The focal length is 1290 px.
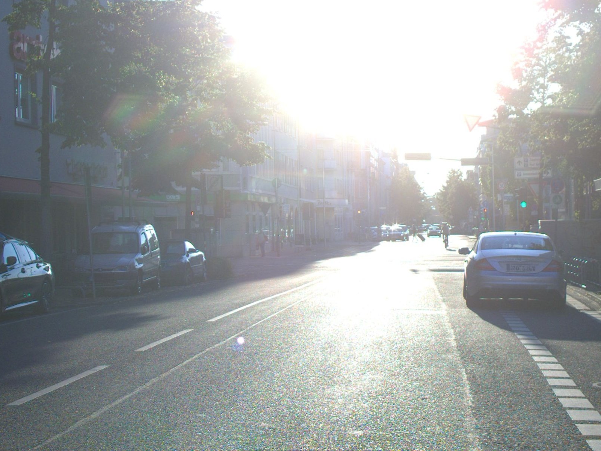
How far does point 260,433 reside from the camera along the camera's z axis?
397 inches

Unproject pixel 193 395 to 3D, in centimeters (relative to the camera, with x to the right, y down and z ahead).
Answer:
(-102, 161, 1227)

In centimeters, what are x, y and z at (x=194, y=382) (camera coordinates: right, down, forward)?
(-109, 160, 1321)

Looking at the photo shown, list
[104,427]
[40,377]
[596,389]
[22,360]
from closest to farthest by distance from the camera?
1. [104,427]
2. [596,389]
3. [40,377]
4. [22,360]

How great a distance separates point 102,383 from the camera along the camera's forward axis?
1363 centimetres

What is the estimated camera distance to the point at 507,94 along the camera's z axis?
156 ft

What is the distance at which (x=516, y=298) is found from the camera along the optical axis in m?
22.9

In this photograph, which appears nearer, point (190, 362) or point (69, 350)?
point (190, 362)

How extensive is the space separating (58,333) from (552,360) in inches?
349

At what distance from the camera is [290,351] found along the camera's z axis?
658 inches

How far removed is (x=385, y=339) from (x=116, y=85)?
448 inches

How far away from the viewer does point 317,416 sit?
11.1m

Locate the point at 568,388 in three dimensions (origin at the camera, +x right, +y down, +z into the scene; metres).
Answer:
(2.73, 1.65, 13.14)

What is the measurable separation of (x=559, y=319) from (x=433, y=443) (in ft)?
48.6

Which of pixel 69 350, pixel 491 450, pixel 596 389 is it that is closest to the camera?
pixel 491 450

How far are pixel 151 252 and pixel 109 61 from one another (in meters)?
7.12

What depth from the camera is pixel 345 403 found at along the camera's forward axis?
11.8 metres

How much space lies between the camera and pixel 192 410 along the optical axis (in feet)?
37.1

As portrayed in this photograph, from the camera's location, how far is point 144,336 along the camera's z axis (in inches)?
777

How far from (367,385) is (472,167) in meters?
67.2

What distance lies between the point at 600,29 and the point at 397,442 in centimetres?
1810

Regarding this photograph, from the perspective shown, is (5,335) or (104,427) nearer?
(104,427)

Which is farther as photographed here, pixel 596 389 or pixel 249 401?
pixel 596 389
